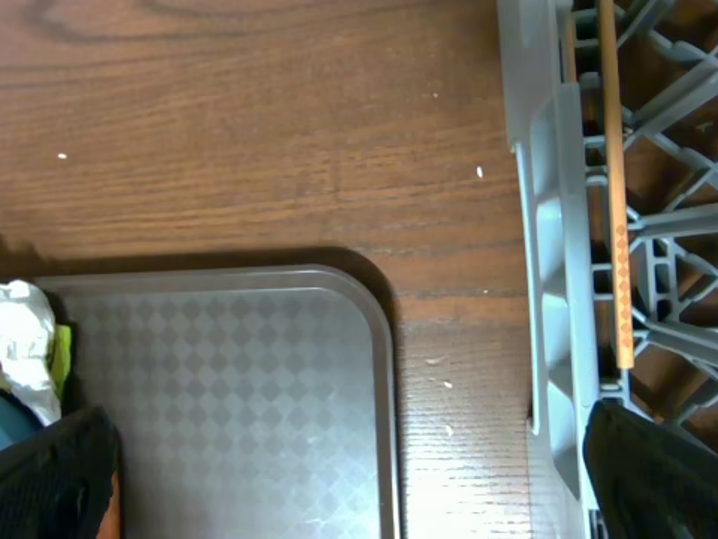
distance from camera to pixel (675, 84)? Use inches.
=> 9.9 in
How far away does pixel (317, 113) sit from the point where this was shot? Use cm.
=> 30.3 cm
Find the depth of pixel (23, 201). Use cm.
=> 34.9 cm
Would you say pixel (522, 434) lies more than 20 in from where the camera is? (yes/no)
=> no
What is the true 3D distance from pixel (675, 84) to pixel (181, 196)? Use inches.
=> 11.5 in
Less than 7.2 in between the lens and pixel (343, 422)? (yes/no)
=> no
